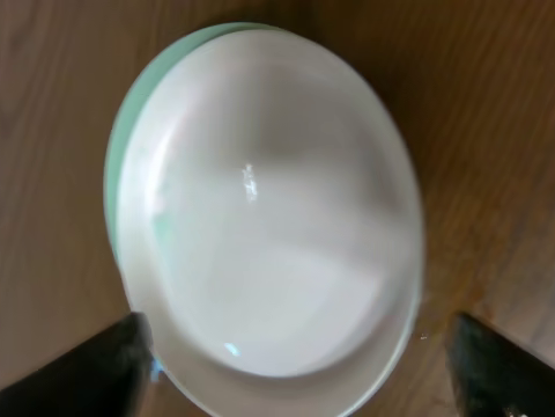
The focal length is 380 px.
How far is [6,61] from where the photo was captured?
0.334 m

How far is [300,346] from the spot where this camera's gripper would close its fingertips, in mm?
112

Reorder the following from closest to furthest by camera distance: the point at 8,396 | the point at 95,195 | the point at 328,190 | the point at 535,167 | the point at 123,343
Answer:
the point at 8,396 → the point at 123,343 → the point at 535,167 → the point at 328,190 → the point at 95,195

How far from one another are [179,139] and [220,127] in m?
0.029

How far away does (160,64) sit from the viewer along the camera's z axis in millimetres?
211

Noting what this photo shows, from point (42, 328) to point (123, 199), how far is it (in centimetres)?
19.6

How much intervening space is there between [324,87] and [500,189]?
0.292 feet

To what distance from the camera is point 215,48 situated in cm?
19.6

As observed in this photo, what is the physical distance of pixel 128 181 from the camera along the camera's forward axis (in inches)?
9.35

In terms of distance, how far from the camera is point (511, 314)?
0.502 feet

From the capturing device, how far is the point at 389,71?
0.170m

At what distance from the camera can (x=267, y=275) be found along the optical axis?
210 millimetres

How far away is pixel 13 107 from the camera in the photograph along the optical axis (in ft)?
1.103

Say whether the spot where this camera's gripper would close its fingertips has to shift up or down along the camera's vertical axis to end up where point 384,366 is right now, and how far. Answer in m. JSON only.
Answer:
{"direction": "down", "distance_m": 0.041}

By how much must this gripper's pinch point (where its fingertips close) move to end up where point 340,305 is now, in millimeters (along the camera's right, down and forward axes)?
(28, 14, 94)

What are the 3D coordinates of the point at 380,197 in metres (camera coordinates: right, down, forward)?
(0.049, -0.005, 0.173)

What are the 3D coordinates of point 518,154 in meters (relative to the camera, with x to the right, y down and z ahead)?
(0.098, -0.022, 0.147)

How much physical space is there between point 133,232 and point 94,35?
150 millimetres

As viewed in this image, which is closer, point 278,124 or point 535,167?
point 535,167

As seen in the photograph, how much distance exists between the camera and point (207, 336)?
225 mm

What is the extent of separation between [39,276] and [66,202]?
8.2 cm

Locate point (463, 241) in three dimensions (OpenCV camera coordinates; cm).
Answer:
(8.1, 1.4, 16.0)

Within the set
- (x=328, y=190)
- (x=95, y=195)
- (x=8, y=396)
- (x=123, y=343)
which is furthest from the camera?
(x=95, y=195)

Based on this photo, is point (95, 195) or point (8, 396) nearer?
point (8, 396)

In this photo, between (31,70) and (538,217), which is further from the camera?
(31,70)

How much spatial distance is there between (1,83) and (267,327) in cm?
32.5

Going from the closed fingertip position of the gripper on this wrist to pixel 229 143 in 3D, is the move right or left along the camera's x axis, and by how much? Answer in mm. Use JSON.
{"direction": "left", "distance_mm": 31}
